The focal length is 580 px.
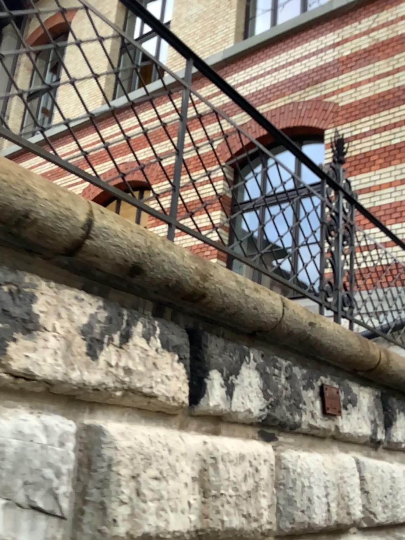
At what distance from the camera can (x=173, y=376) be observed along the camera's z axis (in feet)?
6.93

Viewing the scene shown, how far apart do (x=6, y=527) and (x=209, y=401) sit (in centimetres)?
96

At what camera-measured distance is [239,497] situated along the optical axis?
2.23 m

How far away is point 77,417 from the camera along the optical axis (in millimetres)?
1809

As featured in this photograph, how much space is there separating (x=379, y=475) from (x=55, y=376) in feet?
7.70

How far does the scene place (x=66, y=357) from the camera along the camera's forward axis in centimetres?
175

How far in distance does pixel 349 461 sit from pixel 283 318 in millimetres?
992

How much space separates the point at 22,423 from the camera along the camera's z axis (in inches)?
62.7

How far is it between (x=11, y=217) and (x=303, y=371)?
69.8 inches

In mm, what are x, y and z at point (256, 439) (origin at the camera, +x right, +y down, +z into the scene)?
(231, 727, 2473)

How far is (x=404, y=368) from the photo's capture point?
145 inches

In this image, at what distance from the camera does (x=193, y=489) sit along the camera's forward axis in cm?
203

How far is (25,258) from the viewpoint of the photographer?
1.79 metres

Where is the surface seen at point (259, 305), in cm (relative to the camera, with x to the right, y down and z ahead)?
(24, 15, 244)

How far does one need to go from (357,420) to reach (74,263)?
2137 mm

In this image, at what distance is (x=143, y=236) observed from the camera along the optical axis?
6.47 ft

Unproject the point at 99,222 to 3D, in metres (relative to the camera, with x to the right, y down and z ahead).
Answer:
(-0.32, -0.15, 1.80)

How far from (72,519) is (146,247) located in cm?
86
